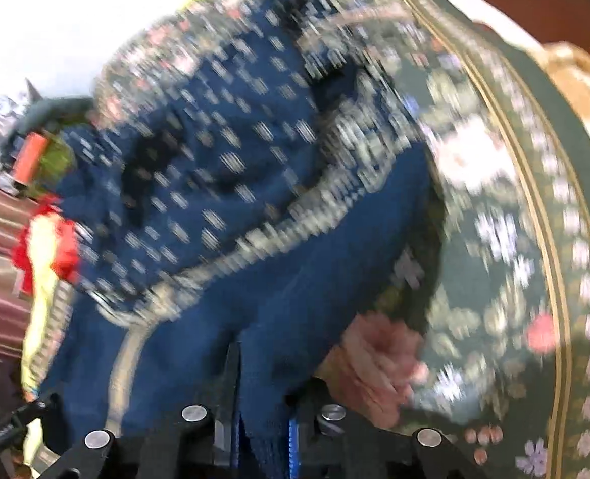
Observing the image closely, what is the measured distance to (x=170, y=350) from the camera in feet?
0.583

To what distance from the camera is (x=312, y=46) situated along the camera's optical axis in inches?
9.85

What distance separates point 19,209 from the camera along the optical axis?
4.495 ft

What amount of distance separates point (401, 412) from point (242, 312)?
10.4 cm

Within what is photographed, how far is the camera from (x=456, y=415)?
0.108 meters

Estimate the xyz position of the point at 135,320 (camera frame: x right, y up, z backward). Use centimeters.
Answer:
(-13.1, -6.5, -22.6)

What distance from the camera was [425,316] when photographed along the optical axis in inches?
5.62

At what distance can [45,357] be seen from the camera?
36.4 cm

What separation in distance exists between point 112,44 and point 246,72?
1527 mm

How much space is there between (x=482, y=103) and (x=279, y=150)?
0.155 metres

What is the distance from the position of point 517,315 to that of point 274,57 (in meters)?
0.262

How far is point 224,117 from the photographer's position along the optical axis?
23.8 cm

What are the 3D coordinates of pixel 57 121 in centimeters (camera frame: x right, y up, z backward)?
(-129.8, 72.5, -129.2)

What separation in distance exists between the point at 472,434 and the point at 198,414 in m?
0.115

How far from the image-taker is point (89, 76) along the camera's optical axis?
1.285 metres

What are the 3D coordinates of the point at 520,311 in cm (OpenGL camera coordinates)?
(11.0, -3.0, -11.8)

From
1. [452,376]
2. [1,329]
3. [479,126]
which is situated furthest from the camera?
[1,329]

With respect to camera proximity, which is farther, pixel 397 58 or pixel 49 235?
pixel 49 235

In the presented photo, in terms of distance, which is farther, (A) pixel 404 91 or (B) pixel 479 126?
(A) pixel 404 91

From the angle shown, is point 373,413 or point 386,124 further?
point 386,124

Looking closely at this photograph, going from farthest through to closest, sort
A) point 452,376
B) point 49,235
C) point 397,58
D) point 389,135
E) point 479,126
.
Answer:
point 49,235
point 397,58
point 389,135
point 479,126
point 452,376

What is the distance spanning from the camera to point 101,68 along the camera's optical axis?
1270mm

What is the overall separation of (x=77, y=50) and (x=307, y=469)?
6.156ft
